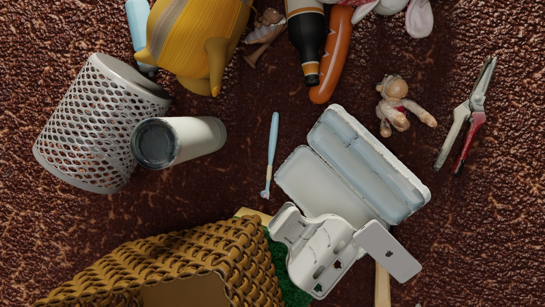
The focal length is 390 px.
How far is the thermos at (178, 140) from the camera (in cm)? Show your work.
Edges: (130, 144), (226, 139)
Physical size across the view: about 14.5 cm
Size in pixels = sqrt((226 - 130)^2 + (144 - 139)^2) = 96 px
Depth = focal length * physical size / size in pixels = 390 * 14.5 / 96 = 58.9 cm
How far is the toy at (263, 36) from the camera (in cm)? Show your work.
Edges: (279, 12), (243, 58)
Physical size across the view: about 9.6 cm
Size in pixels = sqrt((279 - 243)^2 + (58 - 12)^2) = 58 px
Depth = focal length * physical size / size in pixels = 390 * 9.6 / 58 = 64.6 cm
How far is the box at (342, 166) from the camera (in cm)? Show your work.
Edges: (314, 123), (411, 214)
Physical size across the view: about 21.5 cm
Size in pixels = sqrt((411 - 314)^2 + (214 - 123)^2) = 133 px
Depth = focal length * physical size / size in pixels = 390 * 21.5 / 133 = 63.0 cm
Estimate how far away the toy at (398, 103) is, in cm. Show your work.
Edges: (392, 74), (404, 131)
Physical size across the view: about 9.2 cm
Size in pixels = sqrt((404 - 392)^2 + (131 - 74)^2) = 58 px
Depth = focal length * physical size / size in pixels = 390 * 9.2 / 58 = 61.9 cm
